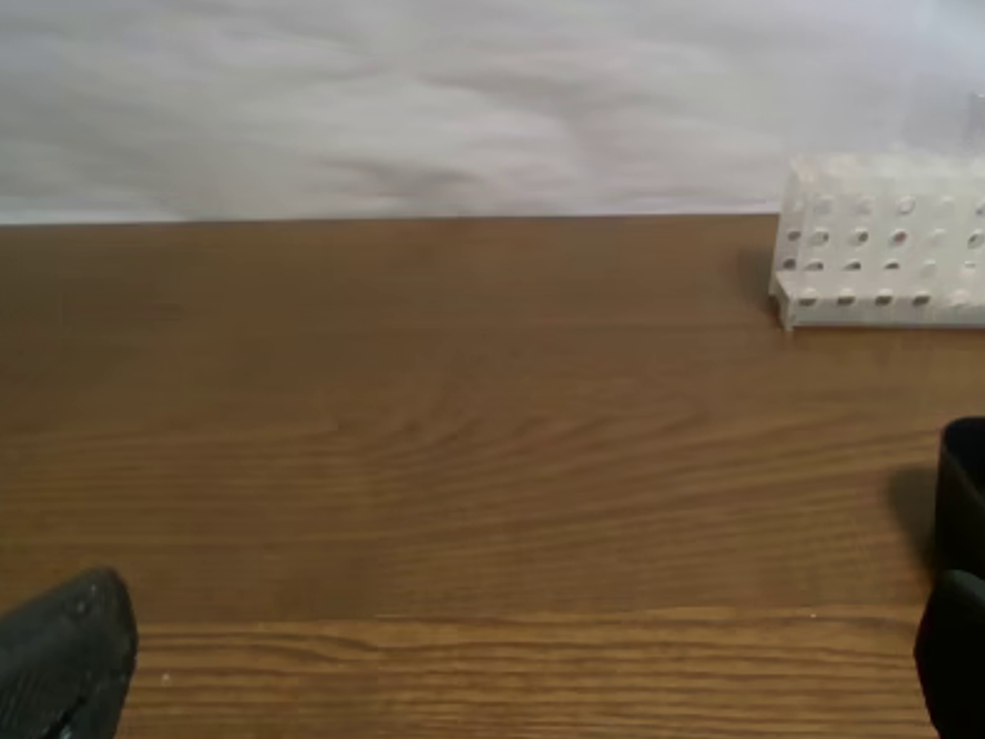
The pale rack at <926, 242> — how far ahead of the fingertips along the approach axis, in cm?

35.9 centimetres

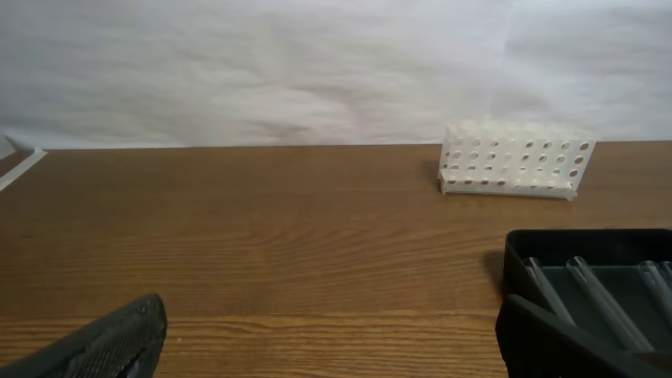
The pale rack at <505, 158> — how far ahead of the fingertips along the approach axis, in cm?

35.9 centimetres

